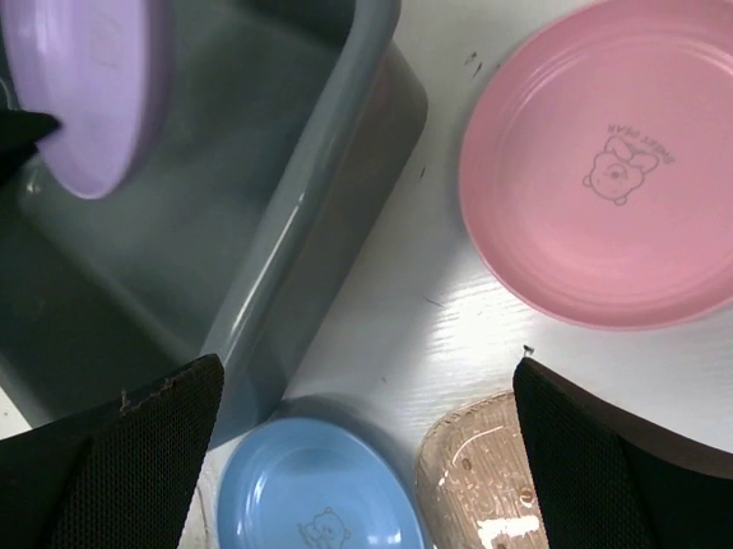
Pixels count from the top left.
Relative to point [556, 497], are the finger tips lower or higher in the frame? Higher.
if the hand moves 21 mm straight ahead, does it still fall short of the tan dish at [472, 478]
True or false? True.
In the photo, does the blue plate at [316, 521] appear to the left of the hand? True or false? True.
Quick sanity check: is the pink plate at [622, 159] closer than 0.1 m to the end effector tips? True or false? False.
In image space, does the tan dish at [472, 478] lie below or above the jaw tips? Below.
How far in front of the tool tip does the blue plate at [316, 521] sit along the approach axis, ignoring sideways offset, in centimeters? 4.5 cm.
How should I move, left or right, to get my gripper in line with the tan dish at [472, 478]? Right.
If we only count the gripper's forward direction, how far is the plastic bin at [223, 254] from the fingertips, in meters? 0.243 m.
